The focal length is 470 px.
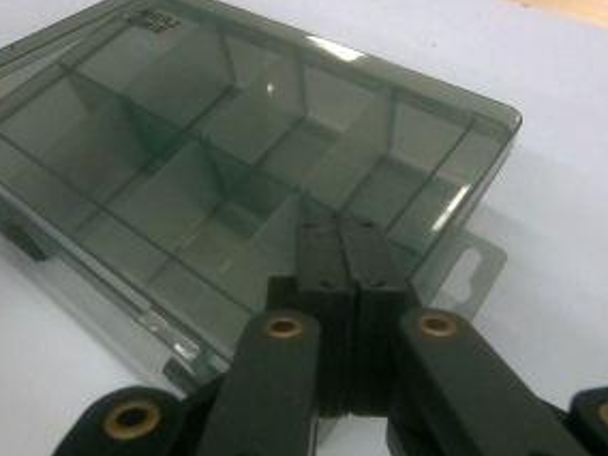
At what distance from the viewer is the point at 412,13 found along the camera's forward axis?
0.274 metres

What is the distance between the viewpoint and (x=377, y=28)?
0.885ft

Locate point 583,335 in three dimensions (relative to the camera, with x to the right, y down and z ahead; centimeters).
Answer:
(10.1, 3.9, 17.0)

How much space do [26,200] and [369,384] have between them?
14.8cm

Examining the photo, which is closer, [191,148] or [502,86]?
[191,148]

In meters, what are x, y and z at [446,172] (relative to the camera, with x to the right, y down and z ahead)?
(0.049, -0.019, 0.161)

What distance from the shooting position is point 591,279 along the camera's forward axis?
0.181 m

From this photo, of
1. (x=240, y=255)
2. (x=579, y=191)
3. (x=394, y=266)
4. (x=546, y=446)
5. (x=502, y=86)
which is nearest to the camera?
(x=546, y=446)

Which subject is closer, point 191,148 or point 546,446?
point 546,446

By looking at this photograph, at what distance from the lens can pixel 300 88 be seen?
0.696 feet

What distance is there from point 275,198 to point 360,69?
65 millimetres

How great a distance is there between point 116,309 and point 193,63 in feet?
0.382

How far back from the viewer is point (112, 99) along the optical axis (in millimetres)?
193

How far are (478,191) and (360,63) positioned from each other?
74 millimetres

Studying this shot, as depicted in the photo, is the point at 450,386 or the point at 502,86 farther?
the point at 502,86

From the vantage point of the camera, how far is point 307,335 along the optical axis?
0.229ft

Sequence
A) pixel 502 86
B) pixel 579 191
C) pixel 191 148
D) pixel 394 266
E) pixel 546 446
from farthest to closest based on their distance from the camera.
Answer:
1. pixel 502 86
2. pixel 579 191
3. pixel 191 148
4. pixel 394 266
5. pixel 546 446

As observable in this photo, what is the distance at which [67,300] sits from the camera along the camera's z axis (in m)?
0.191

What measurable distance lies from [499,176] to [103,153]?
0.175m

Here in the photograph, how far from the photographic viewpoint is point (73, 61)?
8.35 inches

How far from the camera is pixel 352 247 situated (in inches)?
3.77

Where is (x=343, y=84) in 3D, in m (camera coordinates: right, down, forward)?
(0.017, -0.063, 0.203)

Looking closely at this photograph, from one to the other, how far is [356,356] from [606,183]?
178 mm
